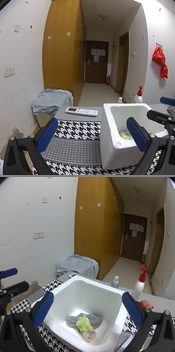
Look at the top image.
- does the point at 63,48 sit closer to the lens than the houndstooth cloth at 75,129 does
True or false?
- False.
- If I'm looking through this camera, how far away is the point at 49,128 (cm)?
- 8.4cm.
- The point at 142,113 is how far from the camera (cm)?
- 24.7cm.
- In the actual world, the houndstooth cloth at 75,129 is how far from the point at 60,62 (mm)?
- 1203mm.
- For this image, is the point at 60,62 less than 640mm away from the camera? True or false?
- False.
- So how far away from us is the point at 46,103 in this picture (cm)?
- 104.3cm.
